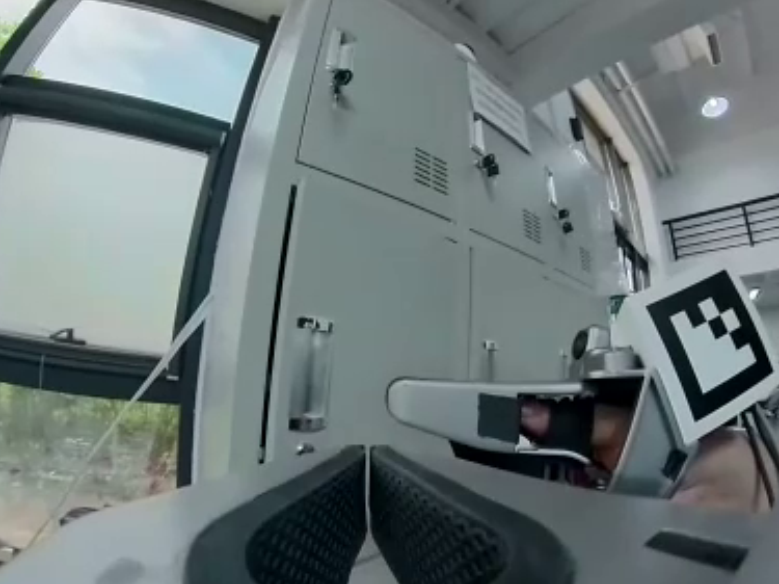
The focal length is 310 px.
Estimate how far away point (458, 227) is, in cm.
46.7
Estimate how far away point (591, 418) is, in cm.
12.1
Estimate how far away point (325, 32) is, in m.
0.39
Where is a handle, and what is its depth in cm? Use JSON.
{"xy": [308, 395], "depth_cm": 29.4}
